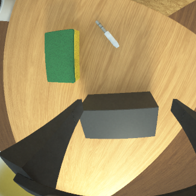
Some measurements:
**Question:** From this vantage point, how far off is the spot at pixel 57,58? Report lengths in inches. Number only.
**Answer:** 7.6

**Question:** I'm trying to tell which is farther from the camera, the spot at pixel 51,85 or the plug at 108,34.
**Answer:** spot at pixel 51,85

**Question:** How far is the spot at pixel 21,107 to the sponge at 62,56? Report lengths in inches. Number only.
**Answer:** 10.0

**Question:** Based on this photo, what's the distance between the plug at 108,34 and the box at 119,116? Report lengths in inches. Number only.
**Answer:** 5.5

